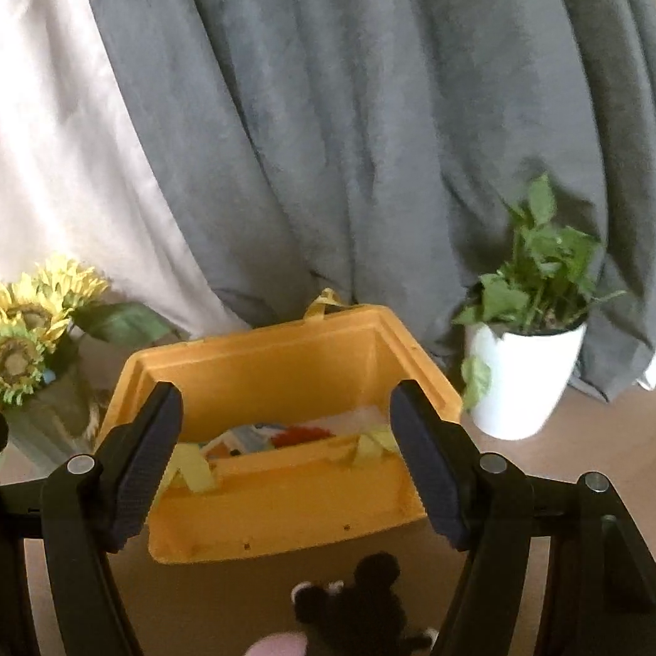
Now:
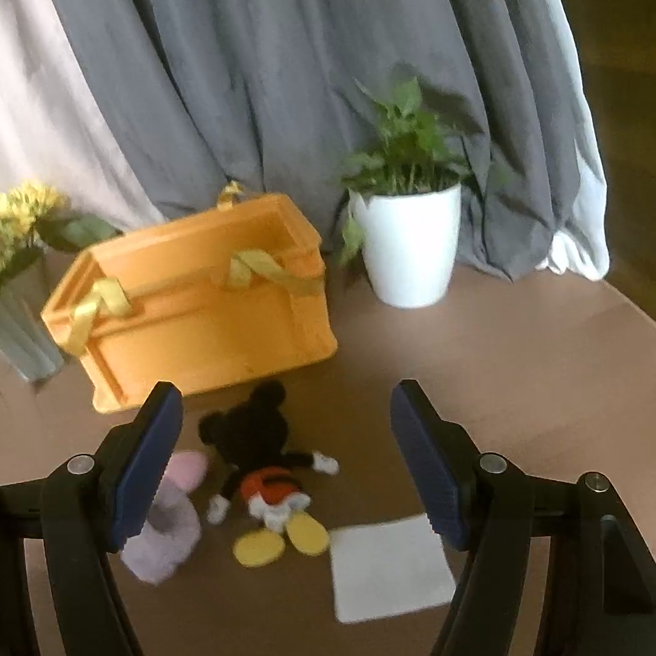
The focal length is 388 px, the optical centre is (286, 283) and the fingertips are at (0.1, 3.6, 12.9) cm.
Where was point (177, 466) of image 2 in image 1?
[273, 653]
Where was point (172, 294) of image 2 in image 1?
[275, 469]
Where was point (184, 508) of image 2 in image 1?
out of view
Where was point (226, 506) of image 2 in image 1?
out of view
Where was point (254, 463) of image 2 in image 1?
[364, 650]
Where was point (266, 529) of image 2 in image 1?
out of view
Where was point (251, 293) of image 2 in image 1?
[374, 466]
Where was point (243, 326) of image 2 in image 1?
[351, 491]
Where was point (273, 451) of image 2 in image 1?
[392, 642]
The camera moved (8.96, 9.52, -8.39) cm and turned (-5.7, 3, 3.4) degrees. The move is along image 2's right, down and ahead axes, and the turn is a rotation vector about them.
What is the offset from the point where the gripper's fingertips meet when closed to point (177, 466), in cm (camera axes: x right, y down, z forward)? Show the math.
Same point in image 1: (273, 653)
Lens distortion: too large to triangulate
Depth by eye ≈ 28.7 cm
Right of the camera ≈ -9.0 cm
Down from the camera ≈ 15.1 cm
Offset = (right, down, depth) - fingertips = (-9.0, 15.1, 28.7) - (0.1, 3.6, 12.9) = (-9.1, 11.5, 15.8) cm
Between the fingers? no
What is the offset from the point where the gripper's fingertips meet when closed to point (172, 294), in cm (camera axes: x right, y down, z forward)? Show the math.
Same point in image 1: (275, 469)
Lens distortion: too large to triangulate
Depth by eye ≈ 34.3 cm
Right of the camera ≈ -10.4 cm
Down from the camera ≈ 1.0 cm
Offset = (right, down, depth) - fingertips = (-10.4, 1.0, 34.3) - (0.1, 3.6, 12.9) = (-10.5, -2.6, 21.4) cm
Between the fingers? no
